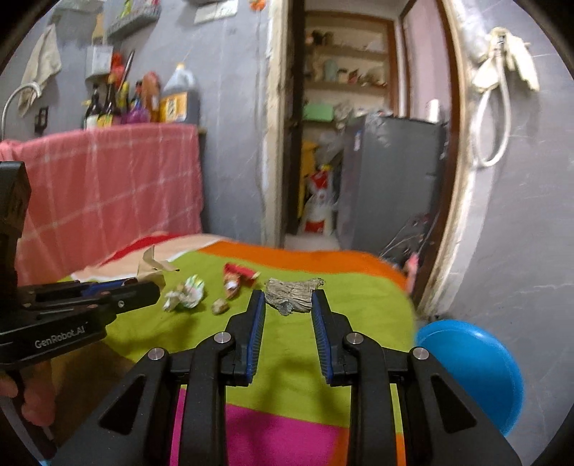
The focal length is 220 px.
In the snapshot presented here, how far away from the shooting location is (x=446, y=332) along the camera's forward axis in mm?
298

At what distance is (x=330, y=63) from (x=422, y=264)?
1754mm

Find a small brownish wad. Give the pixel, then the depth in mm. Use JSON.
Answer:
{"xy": [220, 307], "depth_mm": 237}

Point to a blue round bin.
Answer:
[470, 366]

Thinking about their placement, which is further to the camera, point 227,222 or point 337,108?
point 337,108

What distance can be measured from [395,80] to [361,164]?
3.943 ft

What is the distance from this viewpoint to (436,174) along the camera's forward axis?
2.961ft

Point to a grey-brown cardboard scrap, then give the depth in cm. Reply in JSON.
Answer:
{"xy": [292, 292], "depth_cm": 12.2}

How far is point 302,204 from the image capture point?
1.663 m

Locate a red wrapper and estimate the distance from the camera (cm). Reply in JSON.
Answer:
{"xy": [239, 274], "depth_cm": 27.0}

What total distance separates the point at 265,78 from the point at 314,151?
1.028 m

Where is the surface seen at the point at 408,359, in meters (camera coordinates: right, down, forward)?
(0.046, 0.045, 0.063)

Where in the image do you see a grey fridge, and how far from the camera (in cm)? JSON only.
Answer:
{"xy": [391, 179], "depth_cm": 96.5}

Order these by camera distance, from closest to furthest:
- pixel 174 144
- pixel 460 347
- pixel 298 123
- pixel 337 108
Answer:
pixel 460 347, pixel 174 144, pixel 298 123, pixel 337 108

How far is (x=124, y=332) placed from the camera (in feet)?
0.568

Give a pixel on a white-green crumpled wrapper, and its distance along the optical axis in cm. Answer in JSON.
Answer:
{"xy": [187, 292], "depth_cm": 23.5}

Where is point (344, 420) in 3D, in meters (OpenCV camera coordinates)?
(0.041, 0.124, 0.109)

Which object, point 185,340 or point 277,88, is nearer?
point 185,340

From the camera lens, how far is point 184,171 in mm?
562

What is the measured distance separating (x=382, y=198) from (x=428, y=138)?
16.14 inches

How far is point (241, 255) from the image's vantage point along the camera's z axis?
13.60 inches

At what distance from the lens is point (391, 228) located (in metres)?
1.050

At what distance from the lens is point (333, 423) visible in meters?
0.107
